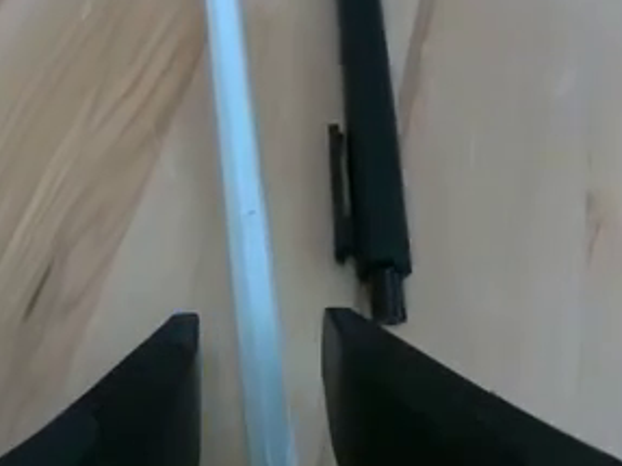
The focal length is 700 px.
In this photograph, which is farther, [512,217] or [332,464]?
[512,217]

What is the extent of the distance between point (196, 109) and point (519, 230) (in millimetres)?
70

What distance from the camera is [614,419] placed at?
0.14 m

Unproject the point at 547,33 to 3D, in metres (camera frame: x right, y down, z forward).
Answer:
(0.056, -0.049, 0.181)

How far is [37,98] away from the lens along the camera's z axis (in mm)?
133

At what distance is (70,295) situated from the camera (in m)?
0.12

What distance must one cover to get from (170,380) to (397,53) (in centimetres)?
11.1

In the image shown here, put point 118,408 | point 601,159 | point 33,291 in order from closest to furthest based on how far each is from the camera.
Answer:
point 118,408, point 33,291, point 601,159

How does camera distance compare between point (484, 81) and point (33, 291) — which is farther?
point (484, 81)

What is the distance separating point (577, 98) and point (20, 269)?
5.13 inches

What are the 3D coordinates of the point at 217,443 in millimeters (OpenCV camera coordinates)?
(-15, 34, 114)

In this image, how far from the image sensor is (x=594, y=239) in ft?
0.51

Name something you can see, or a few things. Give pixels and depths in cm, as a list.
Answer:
- black pen [363,61]: 15.5 cm
- whitish pen [232,148]: 13.8 cm

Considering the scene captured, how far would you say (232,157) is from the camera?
0.14 meters

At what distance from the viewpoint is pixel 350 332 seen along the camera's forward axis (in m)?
0.10

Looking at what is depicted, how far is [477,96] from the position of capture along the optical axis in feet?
0.54

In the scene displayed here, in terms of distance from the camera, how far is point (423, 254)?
14.2 cm

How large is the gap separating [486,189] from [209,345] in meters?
0.07
